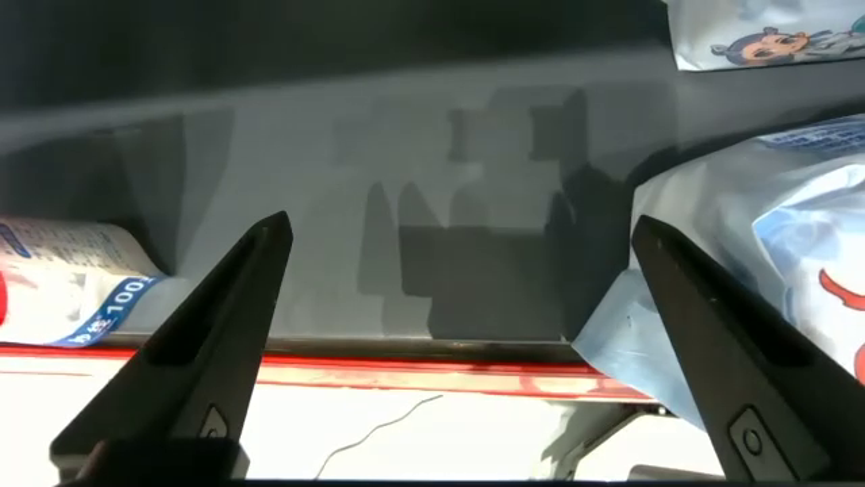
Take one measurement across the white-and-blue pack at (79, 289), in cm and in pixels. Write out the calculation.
Real size ≈ 6.2 cm
Edge pixels: (76, 346), (84, 222)
Size in pixels = √((84 − 76)² + (346 − 222)²) = 124 px
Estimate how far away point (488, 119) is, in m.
0.204
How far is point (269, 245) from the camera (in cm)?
11.6
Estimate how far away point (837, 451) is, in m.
0.064
